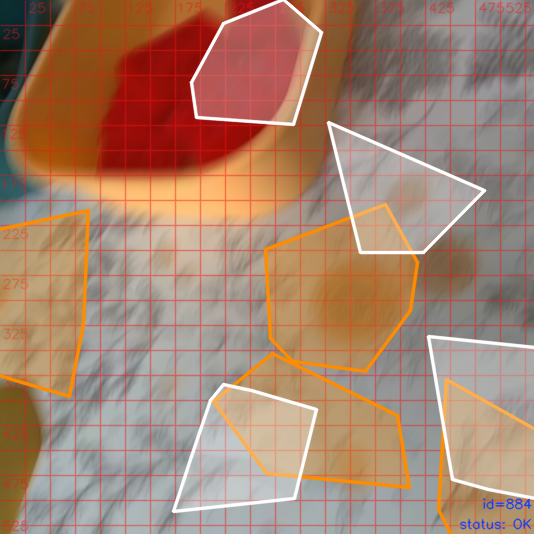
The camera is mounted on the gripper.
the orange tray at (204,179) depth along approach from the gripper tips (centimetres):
12.7
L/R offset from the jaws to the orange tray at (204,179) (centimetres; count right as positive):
-4.0
